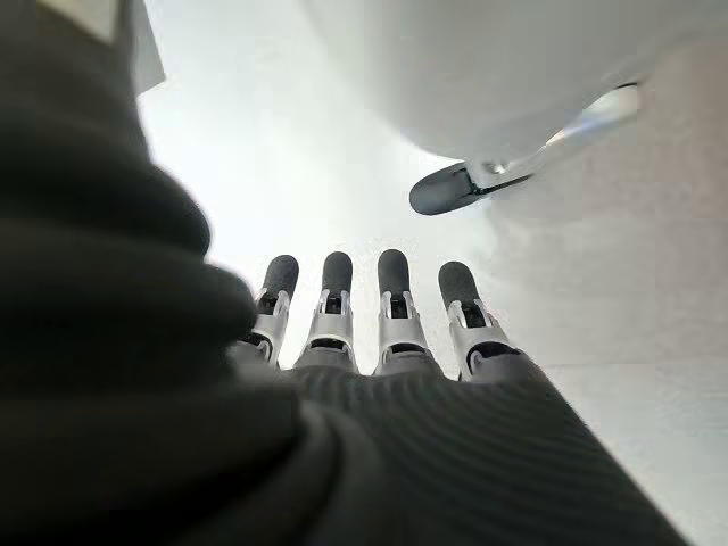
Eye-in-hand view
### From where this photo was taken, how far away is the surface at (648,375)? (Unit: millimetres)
Around 443 mm.

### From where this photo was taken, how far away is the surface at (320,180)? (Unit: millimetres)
Around 618 mm.

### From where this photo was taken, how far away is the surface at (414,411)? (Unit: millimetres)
Around 63 mm.

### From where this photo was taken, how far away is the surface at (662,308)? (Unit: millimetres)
Around 423 mm.

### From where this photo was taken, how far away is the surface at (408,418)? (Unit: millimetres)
Around 62 mm.

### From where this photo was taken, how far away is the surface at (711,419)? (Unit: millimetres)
Around 418 mm.

